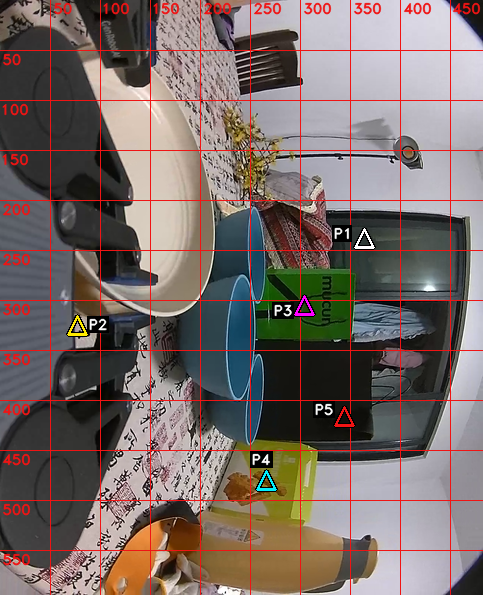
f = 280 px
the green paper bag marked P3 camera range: 26.6 inches
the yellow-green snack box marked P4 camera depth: 19.1 inches
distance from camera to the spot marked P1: 77.1 inches
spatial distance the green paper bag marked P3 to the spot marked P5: 11.8 inches
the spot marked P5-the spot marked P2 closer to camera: The spot marked P2
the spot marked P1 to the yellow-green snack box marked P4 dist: 79.8 inches
